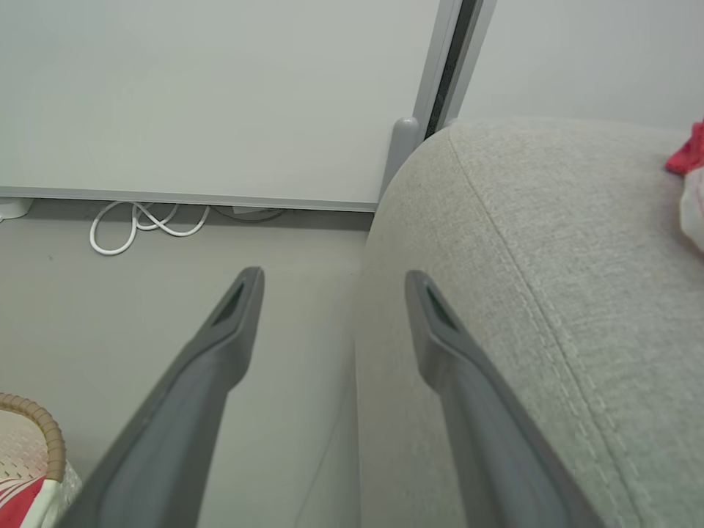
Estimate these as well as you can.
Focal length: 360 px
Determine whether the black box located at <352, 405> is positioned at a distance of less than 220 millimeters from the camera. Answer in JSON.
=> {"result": null}
